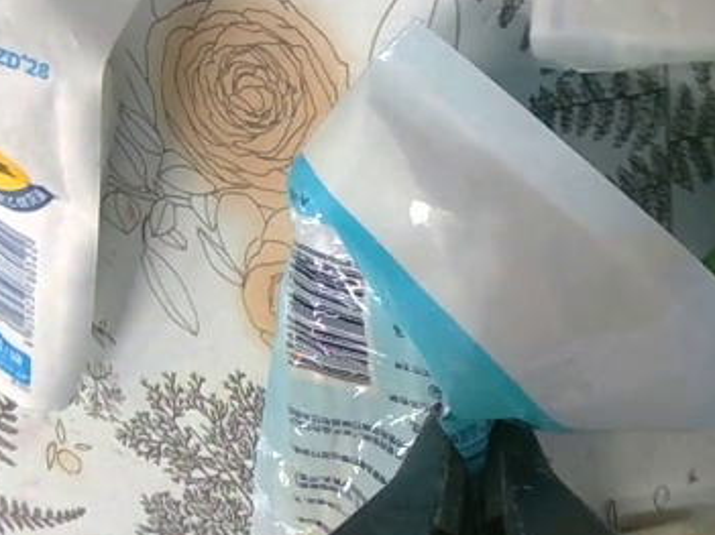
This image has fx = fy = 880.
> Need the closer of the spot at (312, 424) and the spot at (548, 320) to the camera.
the spot at (548, 320)
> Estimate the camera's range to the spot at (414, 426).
0.146 metres
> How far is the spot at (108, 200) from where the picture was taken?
0.187 metres
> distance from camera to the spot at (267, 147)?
0.165 metres
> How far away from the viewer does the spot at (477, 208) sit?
0.117 metres
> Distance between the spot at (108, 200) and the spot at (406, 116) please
0.085 metres
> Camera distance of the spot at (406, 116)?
0.123 metres
